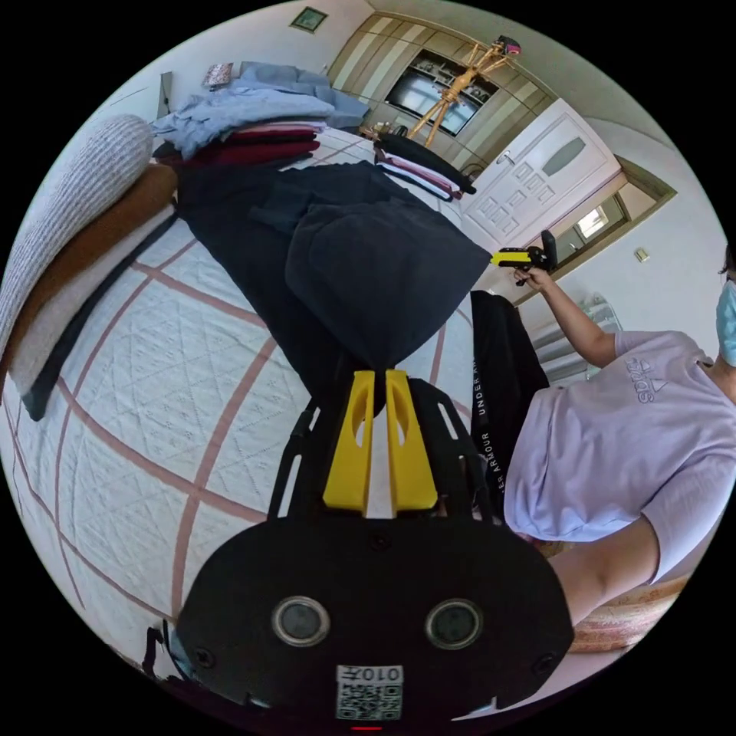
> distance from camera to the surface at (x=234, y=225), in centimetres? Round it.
22 centimetres.
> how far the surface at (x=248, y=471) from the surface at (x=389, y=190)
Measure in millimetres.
624 millimetres.
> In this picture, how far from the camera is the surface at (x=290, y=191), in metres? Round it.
0.26 metres.
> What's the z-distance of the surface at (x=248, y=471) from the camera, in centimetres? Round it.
16 centimetres.
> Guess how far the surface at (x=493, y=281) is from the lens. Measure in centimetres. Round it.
192 centimetres.
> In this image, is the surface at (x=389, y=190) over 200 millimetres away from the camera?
Yes.
